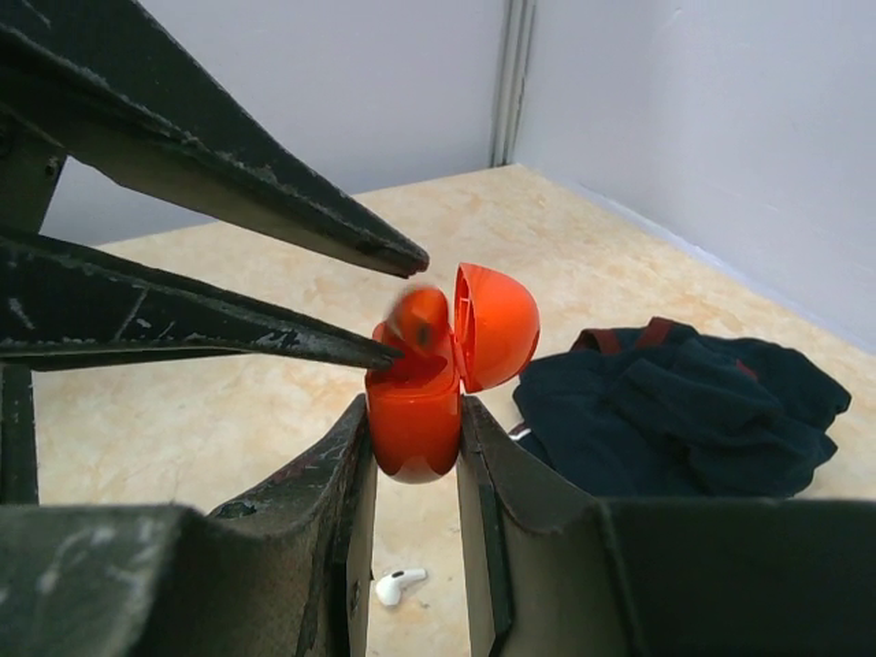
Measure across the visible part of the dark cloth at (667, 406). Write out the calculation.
True size: about 23.6 cm
Opposite edges: (517, 406), (846, 408)
Size in pixels = sqrt((846 - 517)^2 + (408 - 406)^2) = 329 px
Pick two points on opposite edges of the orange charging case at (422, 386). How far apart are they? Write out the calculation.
True size: about 4.8 cm
Opposite edges: (374, 453), (503, 275)
Size in pixels = sqrt((503 - 374)^2 + (453 - 275)^2) = 220 px
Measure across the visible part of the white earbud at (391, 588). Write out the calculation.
True size: about 2.9 cm
Opposite edges: (379, 600), (413, 568)
Size in pixels = sqrt((413 - 379)^2 + (600 - 568)^2) = 47 px
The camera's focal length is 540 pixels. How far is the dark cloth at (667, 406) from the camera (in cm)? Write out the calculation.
Depth = focal length * true size / size in pixels = 540 * 23.6 / 329 = 38.7 cm
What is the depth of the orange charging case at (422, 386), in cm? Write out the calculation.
Depth = focal length * true size / size in pixels = 540 * 4.8 / 220 = 11.8 cm
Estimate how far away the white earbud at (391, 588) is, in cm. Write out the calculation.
Depth = focal length * true size / size in pixels = 540 * 2.9 / 47 = 33.3 cm
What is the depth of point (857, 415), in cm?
46.4
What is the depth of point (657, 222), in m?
0.733
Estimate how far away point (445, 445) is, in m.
0.115
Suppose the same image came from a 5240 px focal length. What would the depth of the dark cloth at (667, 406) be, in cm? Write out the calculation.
Depth = focal length * true size / size in pixels = 5240 * 23.6 / 329 = 375.9 cm
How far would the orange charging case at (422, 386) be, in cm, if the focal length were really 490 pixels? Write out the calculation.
Depth = focal length * true size / size in pixels = 490 * 4.8 / 220 = 10.7 cm
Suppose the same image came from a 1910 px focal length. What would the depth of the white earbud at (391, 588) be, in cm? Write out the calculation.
Depth = focal length * true size / size in pixels = 1910 * 2.9 / 47 = 117.9 cm
